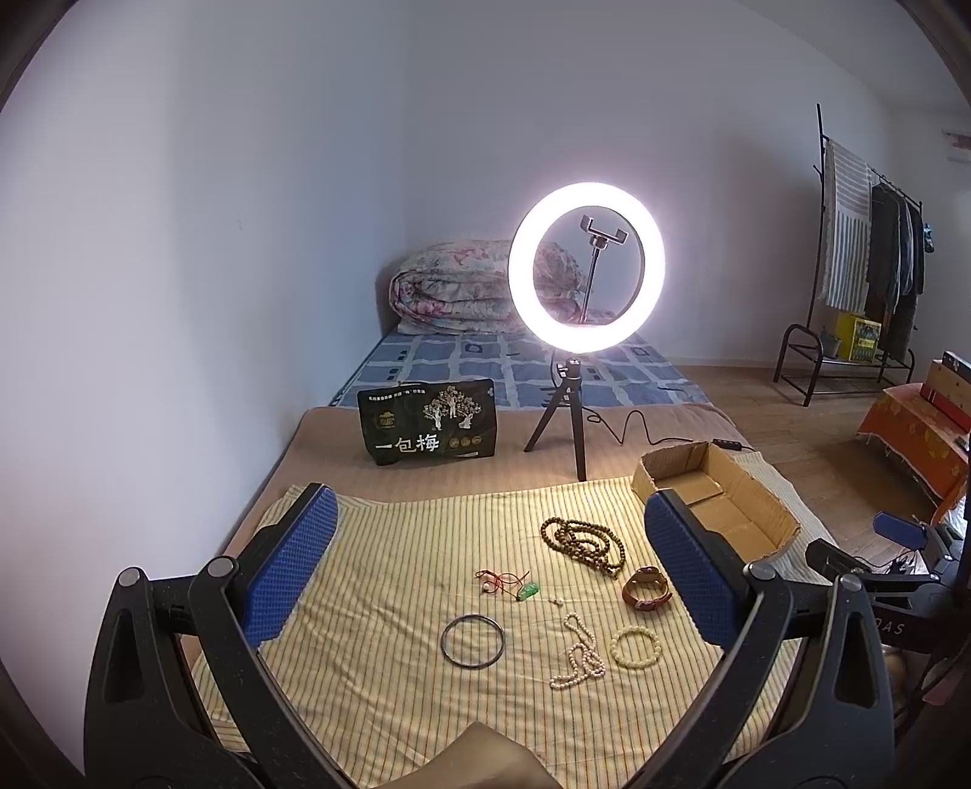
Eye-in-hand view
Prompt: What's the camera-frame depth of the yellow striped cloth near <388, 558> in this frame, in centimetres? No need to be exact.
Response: about 45cm

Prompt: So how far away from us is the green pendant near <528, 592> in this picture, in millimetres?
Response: about 404mm

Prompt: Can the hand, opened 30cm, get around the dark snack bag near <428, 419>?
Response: yes

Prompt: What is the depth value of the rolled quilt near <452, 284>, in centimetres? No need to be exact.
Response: about 130cm

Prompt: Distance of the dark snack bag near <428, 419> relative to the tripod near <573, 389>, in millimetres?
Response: about 249mm

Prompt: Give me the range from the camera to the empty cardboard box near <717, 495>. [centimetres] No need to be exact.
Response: about 53cm

